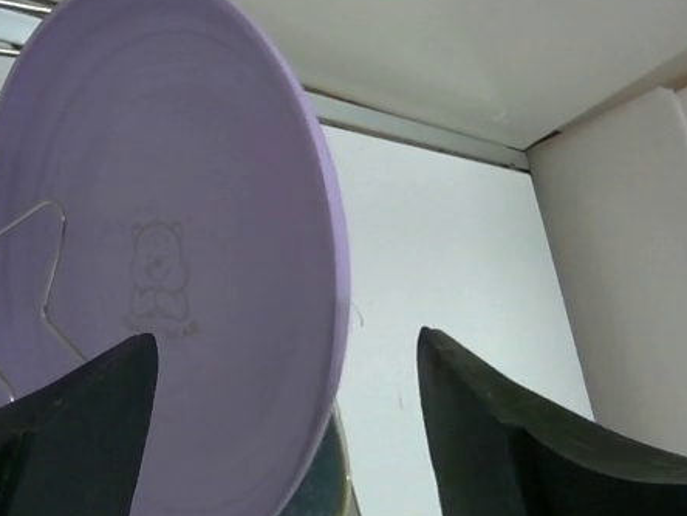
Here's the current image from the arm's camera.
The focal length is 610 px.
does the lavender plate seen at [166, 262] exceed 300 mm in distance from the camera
No
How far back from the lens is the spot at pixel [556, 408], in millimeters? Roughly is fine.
96 mm
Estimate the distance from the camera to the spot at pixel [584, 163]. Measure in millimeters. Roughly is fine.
698 mm
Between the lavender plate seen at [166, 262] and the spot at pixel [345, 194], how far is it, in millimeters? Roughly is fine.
284 mm
